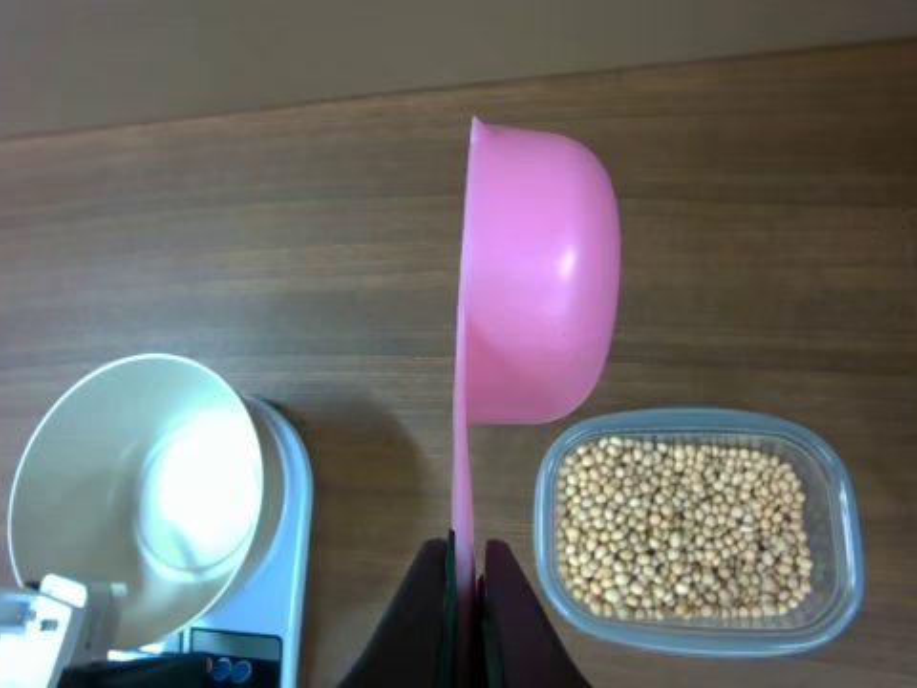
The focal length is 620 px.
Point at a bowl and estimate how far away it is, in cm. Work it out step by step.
Position in the image: (786, 633)
Edge pixels: (535, 533), (858, 533)
Size in the image = 858 - 535 = 323 px
Real size ≈ 15.9 cm
Depth = focal length · real size / size in the image = 620 · 15.9 / 323 = 30.5 cm
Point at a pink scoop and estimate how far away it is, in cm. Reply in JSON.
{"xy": [539, 241], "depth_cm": 9.8}
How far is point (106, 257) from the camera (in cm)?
54.0
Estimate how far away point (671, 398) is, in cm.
41.0
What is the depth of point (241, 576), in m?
0.342
